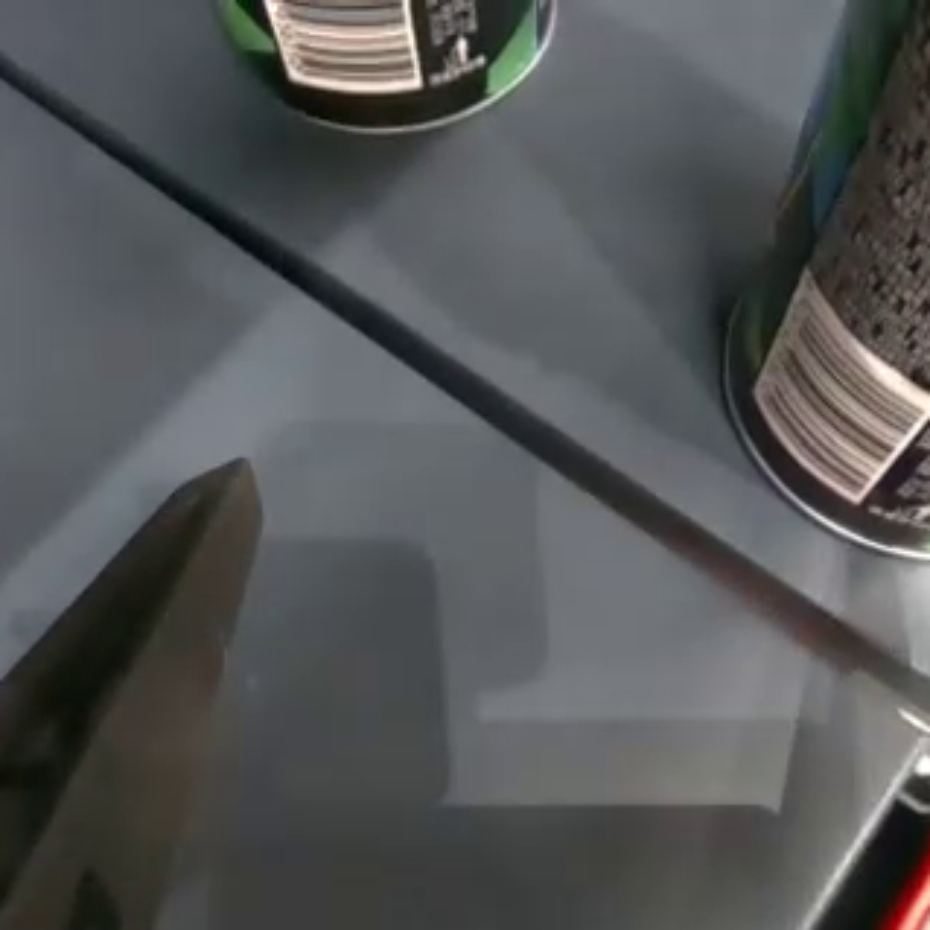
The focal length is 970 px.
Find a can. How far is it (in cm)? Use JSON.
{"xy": [374, 62], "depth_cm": 17.9}
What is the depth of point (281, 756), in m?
0.15
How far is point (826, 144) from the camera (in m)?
0.11
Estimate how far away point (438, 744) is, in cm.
14.8
